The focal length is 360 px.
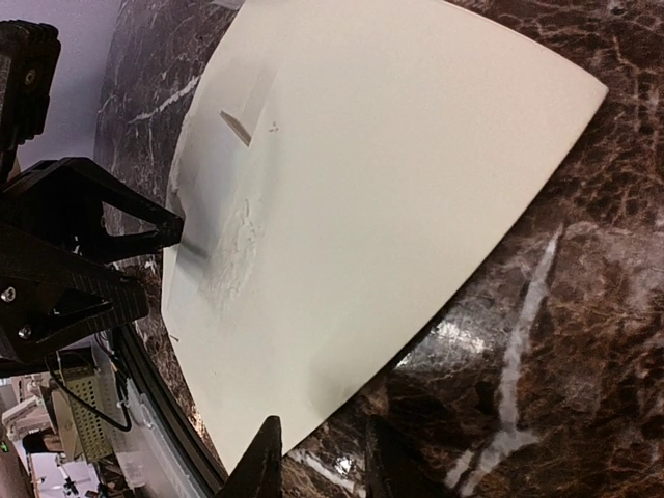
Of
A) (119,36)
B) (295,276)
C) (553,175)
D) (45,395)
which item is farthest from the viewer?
(45,395)

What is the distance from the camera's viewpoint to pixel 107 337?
37.8cm

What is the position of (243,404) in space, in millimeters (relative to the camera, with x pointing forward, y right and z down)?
(147, -35, 69)

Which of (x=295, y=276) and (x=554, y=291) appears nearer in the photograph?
(x=554, y=291)

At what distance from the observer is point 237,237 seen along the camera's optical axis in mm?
141

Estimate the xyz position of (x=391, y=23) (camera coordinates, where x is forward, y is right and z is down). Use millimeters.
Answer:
(82, 19, -61)

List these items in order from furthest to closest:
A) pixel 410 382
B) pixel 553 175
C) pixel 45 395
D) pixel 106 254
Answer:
pixel 45 395 > pixel 106 254 > pixel 410 382 > pixel 553 175

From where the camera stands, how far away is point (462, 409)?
7.5 centimetres

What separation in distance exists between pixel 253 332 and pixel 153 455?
29.2 centimetres

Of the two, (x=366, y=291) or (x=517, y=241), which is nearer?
(x=517, y=241)

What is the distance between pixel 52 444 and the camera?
196.3 centimetres

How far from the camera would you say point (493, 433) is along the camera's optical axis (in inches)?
2.70

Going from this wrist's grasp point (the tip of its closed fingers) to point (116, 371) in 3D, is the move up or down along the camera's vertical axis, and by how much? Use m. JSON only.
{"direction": "down", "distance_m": 0.101}

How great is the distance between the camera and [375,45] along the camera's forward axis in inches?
3.40

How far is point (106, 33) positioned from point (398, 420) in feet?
2.121

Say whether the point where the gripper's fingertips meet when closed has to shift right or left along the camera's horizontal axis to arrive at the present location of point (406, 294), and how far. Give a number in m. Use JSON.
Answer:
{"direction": "right", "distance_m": 0.020}

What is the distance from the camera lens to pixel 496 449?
0.068 metres

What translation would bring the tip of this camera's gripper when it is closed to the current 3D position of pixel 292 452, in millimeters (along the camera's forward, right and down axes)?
(32, -12, 29)

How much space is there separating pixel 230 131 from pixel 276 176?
0.041 meters

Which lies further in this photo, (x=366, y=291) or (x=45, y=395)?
(x=45, y=395)

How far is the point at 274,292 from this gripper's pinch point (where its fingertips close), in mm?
51

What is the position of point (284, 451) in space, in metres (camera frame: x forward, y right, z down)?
(0.127, -0.015, 0.081)

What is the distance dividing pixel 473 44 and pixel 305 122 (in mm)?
58

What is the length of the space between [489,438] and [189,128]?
18.9 cm

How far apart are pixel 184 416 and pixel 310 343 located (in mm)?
163

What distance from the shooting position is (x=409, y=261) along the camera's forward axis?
0.084 meters

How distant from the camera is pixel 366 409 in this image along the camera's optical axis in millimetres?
97
